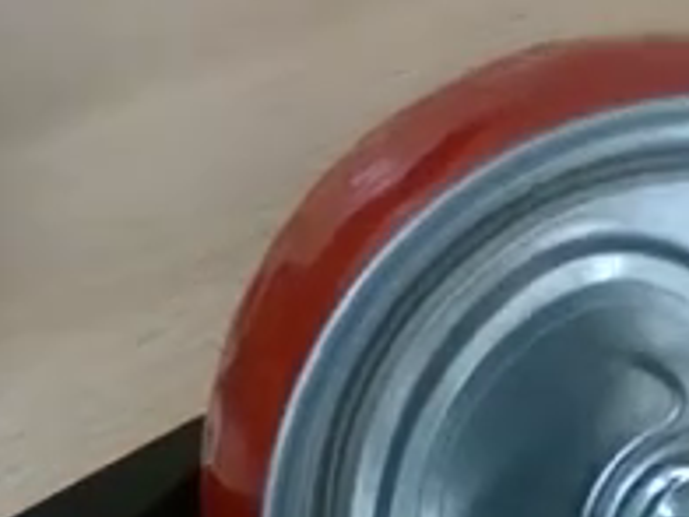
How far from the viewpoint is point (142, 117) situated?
7.26 inches

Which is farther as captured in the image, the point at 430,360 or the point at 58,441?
the point at 58,441

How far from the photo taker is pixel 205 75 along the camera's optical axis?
0.184m

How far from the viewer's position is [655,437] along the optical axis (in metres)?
0.070

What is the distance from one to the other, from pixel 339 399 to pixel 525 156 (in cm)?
1.9

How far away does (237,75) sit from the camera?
0.602 ft

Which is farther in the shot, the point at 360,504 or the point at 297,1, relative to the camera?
the point at 297,1

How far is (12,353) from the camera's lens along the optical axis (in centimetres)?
18.7

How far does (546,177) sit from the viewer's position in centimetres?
7.0

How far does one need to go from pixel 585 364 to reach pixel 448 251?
0.011 metres

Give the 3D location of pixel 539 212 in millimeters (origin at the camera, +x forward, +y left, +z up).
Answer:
(71, -12, 3)

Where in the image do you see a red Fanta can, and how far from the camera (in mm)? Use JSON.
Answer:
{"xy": [680, 448], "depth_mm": 70}

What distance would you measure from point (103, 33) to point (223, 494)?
0.392ft

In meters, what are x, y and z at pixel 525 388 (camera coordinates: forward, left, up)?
(0.071, -0.012, -0.008)

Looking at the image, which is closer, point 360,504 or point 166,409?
point 360,504

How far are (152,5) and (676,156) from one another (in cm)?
12.8

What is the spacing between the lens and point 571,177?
70mm

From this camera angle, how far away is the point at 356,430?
7.2 cm
